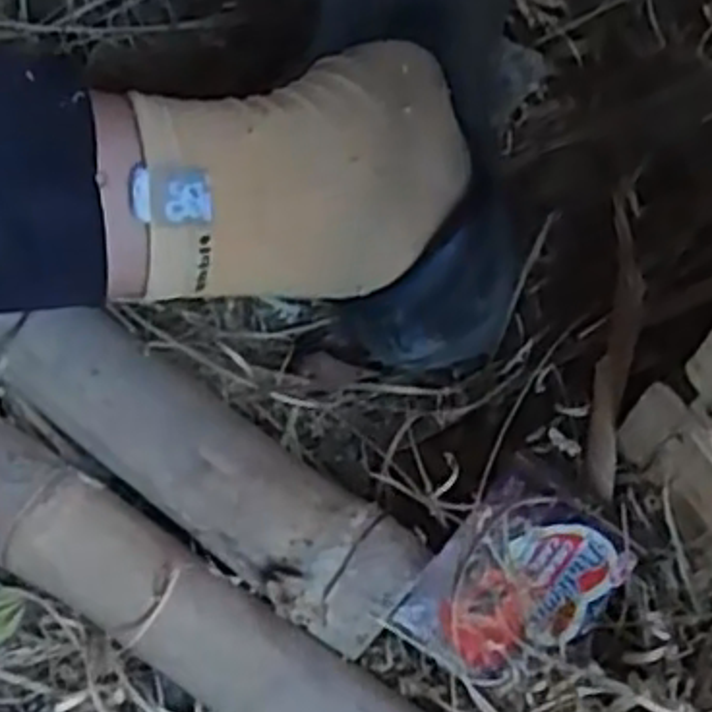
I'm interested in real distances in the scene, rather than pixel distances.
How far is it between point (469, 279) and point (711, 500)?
0.135 meters

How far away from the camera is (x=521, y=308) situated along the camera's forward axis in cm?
51.6

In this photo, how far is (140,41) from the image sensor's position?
1.840ft

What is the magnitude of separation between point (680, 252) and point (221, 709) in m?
0.283

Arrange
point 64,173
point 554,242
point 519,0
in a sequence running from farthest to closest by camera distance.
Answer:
1. point 519,0
2. point 554,242
3. point 64,173

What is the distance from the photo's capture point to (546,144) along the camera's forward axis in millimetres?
559

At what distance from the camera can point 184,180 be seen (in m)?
0.417

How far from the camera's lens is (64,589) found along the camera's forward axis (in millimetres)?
447

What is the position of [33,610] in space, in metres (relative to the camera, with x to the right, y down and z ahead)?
(-0.138, 0.109, 0.464)

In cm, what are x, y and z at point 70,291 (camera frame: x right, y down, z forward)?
(-11.5, -2.6, 43.6)

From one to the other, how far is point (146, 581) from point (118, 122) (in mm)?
183

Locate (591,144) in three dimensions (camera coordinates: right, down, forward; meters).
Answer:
(0.112, -0.102, 0.525)

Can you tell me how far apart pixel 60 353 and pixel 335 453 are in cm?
13.3

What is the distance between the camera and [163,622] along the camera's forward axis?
42.9cm

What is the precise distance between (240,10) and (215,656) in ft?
1.096

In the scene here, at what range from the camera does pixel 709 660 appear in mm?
438

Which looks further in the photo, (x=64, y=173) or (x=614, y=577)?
(x=614, y=577)

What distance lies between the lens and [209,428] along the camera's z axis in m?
0.454

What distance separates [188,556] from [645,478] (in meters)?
0.194

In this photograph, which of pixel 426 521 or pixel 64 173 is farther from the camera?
pixel 426 521

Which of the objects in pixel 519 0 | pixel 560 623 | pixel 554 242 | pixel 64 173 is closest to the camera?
pixel 64 173

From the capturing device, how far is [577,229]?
1.716 feet
